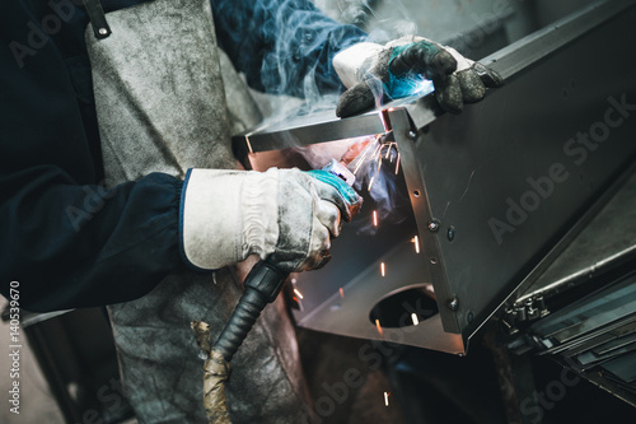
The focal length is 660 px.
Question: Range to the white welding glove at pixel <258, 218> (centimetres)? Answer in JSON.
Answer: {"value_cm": 79.2}

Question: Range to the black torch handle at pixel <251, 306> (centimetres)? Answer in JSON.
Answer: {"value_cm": 78.8}

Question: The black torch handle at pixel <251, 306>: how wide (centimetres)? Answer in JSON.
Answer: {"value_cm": 2.9}

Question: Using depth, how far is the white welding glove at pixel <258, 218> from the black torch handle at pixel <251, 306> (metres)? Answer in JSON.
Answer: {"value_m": 0.105}

